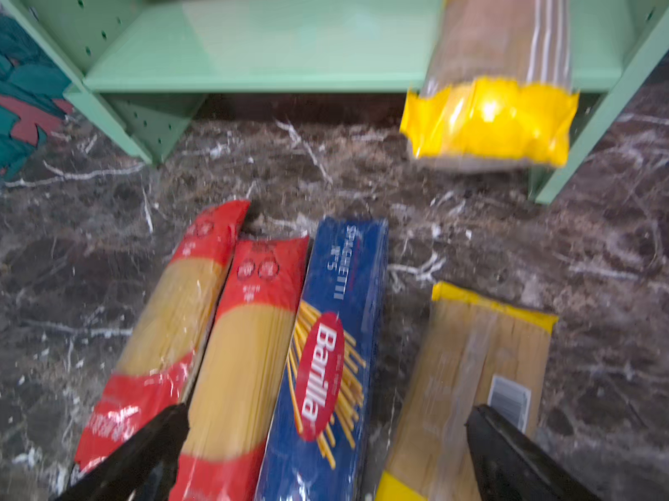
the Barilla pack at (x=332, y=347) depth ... 21.1 centimetres
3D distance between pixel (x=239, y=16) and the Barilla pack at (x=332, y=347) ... 33.8 centimetres
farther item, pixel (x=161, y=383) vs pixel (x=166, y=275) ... pixel (x=166, y=275)
